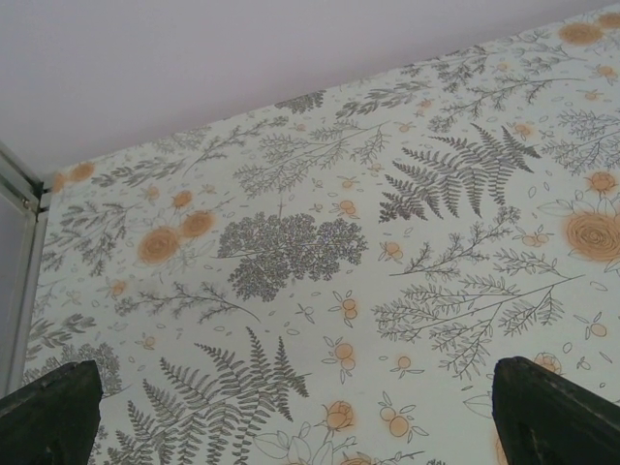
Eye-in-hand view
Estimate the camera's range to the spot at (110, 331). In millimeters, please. 342 millimeters
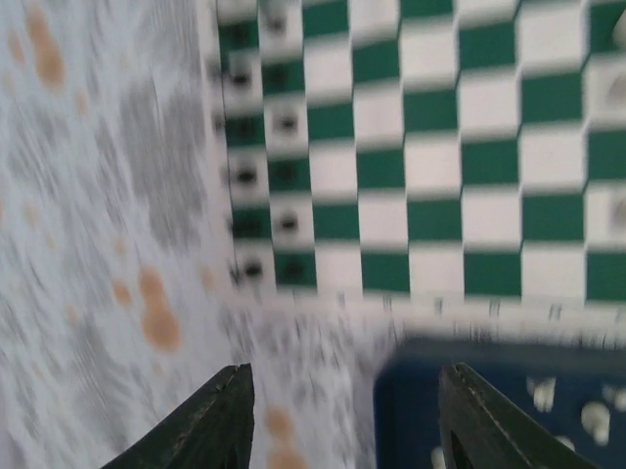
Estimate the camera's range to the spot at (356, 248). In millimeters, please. 317 millimeters
